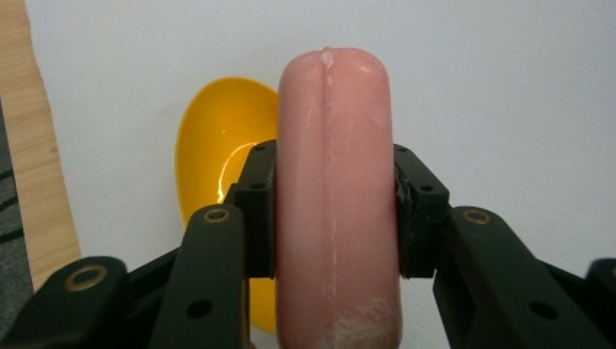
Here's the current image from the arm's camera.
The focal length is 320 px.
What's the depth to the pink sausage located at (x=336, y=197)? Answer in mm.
69

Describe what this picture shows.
A black gripper holds a pink, rounded, sausage-like object above a yellow dish on a white surface.

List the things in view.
Black gripper, pink sausage-like object, yellow dish, white surface, wooden edge

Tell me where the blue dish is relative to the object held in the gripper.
The dish is yellow, not blue, and it is partly hidden behind the left side of the held object.

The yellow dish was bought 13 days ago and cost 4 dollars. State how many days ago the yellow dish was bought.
The yellow dish was bought 13 days ago.

